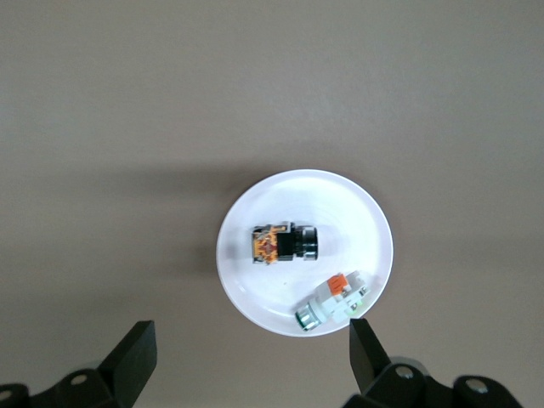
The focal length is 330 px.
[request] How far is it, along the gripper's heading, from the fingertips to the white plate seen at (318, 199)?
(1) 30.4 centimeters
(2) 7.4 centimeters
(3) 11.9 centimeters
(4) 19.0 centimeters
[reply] 4
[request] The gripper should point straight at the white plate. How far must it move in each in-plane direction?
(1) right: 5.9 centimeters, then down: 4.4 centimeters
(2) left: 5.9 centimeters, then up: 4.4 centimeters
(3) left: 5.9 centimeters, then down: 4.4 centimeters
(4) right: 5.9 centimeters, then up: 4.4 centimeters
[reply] 4
